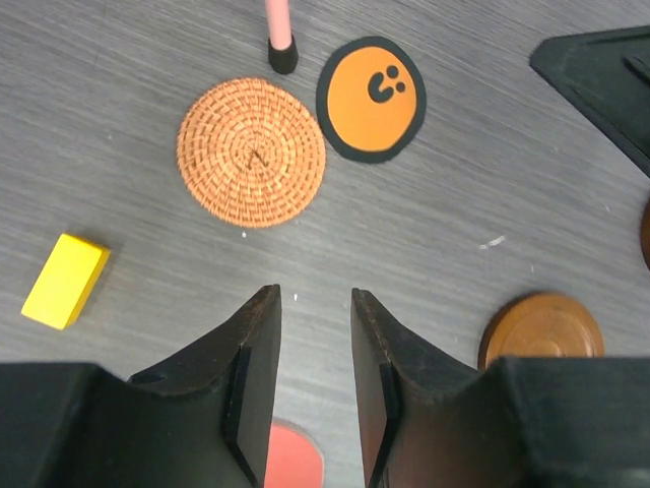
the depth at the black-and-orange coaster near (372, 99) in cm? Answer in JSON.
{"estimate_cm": 31.9}
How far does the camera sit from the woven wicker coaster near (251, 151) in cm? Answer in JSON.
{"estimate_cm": 29.5}
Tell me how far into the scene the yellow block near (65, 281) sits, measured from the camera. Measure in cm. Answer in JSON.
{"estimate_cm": 25.0}
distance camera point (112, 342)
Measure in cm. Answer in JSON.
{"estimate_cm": 27.9}
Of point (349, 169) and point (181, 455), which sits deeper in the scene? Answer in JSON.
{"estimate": "point (349, 169)"}
